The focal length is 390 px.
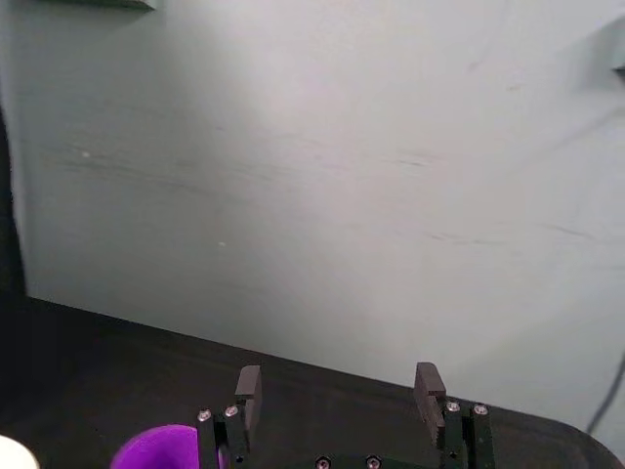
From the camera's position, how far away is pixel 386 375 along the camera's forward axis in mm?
807

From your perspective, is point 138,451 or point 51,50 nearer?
point 138,451

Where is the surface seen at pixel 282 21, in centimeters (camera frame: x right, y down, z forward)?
(-5.2, -37.9, 68.0)

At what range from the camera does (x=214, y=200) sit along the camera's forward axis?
77.7 cm

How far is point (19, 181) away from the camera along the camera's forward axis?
84.2 cm

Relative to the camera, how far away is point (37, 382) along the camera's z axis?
396 mm

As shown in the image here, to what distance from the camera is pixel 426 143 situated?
2.246ft

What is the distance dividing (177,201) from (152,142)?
0.13m

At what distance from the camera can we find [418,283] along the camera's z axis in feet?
2.45

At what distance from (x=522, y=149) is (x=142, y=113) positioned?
71.7 centimetres

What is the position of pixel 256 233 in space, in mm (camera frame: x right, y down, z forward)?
(-112, -4, 777)

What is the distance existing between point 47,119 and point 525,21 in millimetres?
927

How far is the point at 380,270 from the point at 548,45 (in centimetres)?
47.1

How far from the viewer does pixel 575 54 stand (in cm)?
61.4

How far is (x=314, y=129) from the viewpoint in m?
0.71

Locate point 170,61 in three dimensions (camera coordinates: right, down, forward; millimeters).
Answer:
(-270, -333, 730)

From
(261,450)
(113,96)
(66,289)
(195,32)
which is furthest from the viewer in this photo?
(66,289)

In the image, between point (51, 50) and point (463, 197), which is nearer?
point (463, 197)

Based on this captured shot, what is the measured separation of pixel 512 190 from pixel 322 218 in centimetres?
34.5

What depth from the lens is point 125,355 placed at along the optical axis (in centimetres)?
45.7

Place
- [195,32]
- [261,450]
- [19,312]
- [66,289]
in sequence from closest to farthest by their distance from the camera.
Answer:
[261,450] → [19,312] → [195,32] → [66,289]

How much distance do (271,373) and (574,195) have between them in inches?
23.31

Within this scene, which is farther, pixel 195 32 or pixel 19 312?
pixel 195 32
